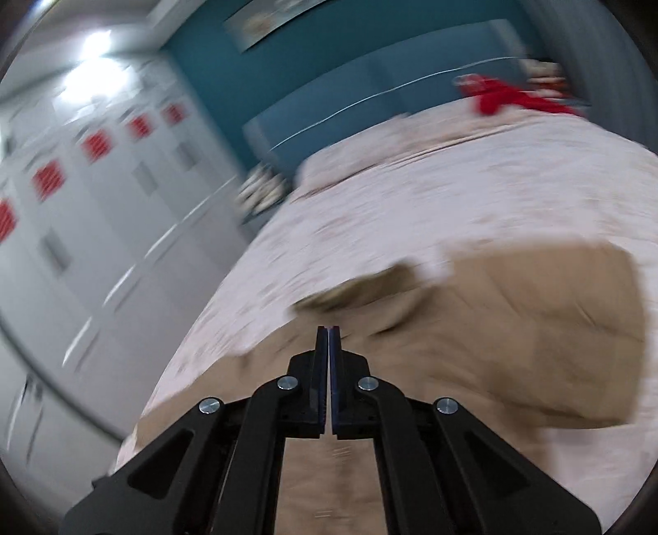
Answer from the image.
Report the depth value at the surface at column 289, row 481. 21.6 cm
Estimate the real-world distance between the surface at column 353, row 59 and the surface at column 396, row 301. 153.8 cm
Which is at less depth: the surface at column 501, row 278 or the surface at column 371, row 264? The surface at column 501, row 278
